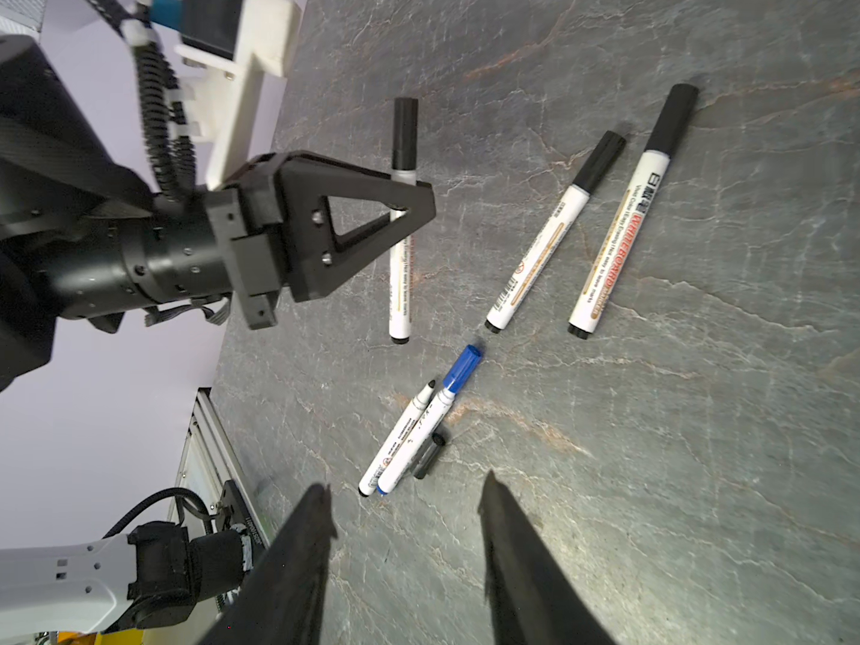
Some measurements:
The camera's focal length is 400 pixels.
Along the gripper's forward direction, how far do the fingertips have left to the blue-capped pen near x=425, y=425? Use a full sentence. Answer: Projected onto the approach axis, the distance from the fingertips to the blue-capped pen near x=425, y=425 comes to 16.5 cm.
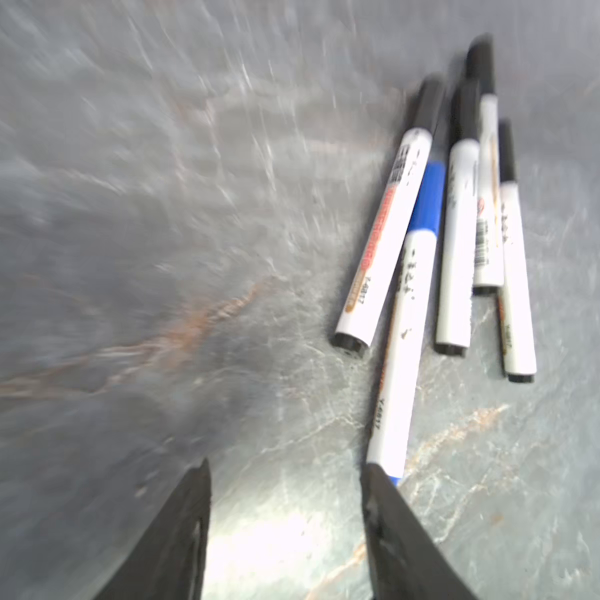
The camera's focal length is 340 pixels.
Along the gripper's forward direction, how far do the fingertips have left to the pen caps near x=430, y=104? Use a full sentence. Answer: Projected onto the approach axis, the distance from the fingertips to the pen caps near x=430, y=104 comes to 12.6 cm.
